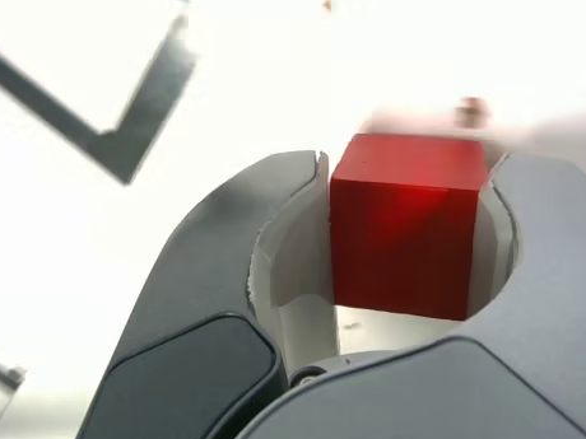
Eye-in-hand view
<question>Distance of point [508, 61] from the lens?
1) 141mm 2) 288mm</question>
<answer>1</answer>
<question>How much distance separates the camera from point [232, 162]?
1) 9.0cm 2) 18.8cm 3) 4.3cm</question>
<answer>2</answer>
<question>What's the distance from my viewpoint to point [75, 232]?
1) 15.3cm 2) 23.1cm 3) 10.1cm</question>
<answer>2</answer>
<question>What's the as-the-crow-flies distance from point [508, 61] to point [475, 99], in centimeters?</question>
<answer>1.5cm</answer>
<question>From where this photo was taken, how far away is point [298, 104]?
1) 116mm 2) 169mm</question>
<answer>2</answer>
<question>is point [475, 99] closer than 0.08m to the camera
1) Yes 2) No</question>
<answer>2</answer>
